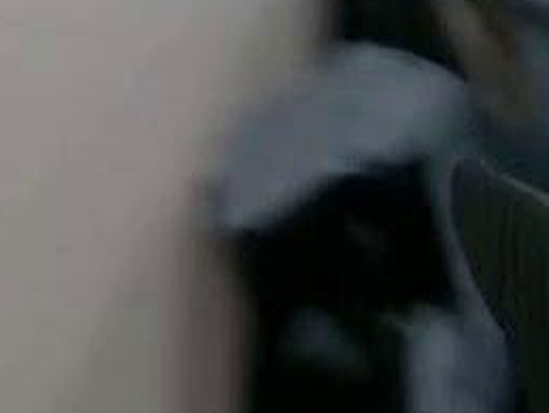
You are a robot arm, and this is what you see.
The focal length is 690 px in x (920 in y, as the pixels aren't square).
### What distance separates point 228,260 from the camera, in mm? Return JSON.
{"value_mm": 461}

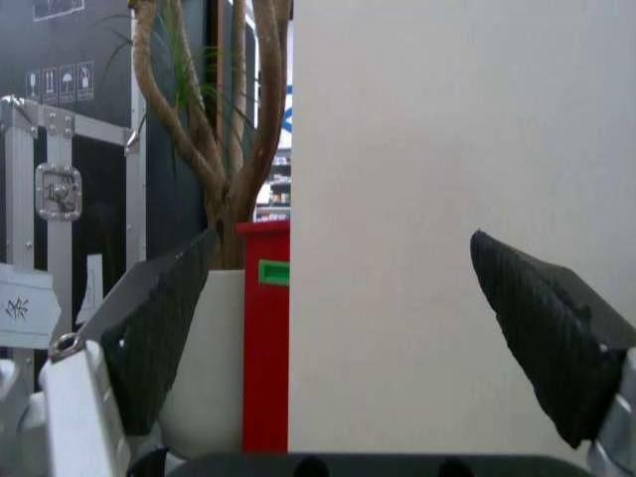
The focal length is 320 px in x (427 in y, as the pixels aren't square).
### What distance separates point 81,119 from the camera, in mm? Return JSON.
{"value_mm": 644}

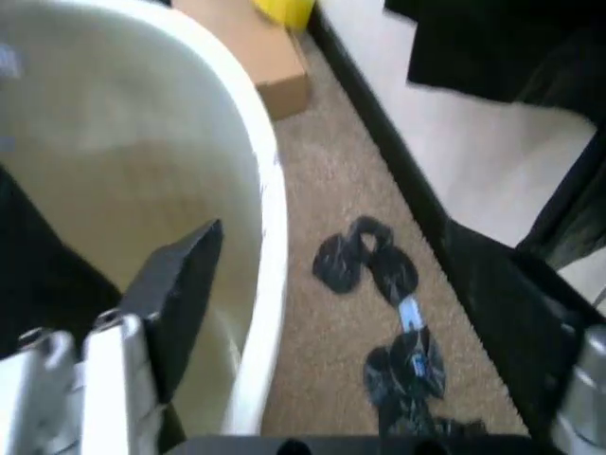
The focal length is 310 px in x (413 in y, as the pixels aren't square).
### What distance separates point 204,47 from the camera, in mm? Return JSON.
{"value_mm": 163}

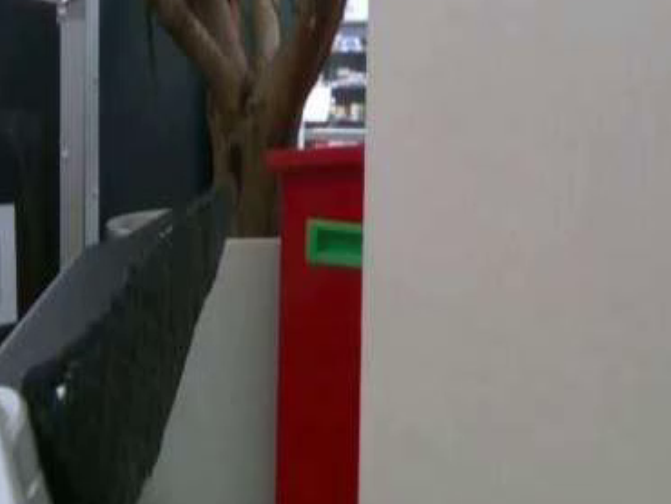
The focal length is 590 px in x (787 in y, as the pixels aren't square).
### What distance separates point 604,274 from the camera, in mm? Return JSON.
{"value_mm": 439}

